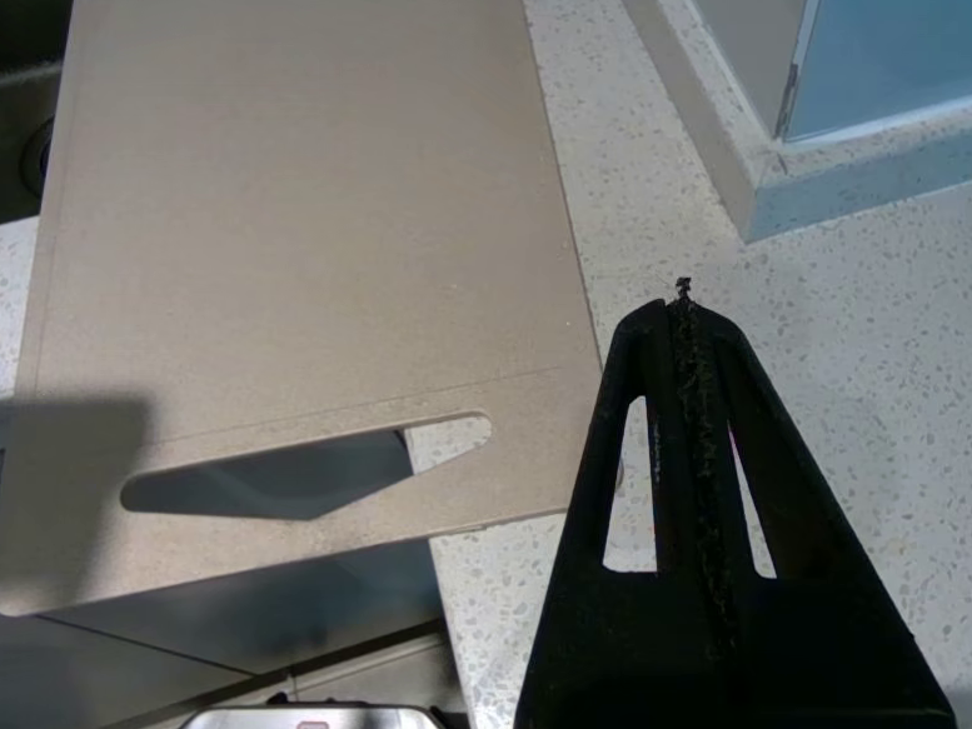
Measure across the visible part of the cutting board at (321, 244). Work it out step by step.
True size ≈ 25.6 cm
Opposite edges: (28, 296), (565, 202)
Size in the image = √((565 - 28)² + (296 - 202)²) = 545 px
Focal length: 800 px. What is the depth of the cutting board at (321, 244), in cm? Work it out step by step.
Depth = focal length · true size / size in the image = 800 · 25.6 / 545 = 37.6 cm
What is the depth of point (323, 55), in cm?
43.5
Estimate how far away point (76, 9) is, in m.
0.45
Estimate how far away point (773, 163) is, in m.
0.35
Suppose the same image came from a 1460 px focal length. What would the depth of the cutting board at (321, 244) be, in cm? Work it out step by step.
Depth = focal length · true size / size in the image = 1460 · 25.6 / 545 = 68.6 cm
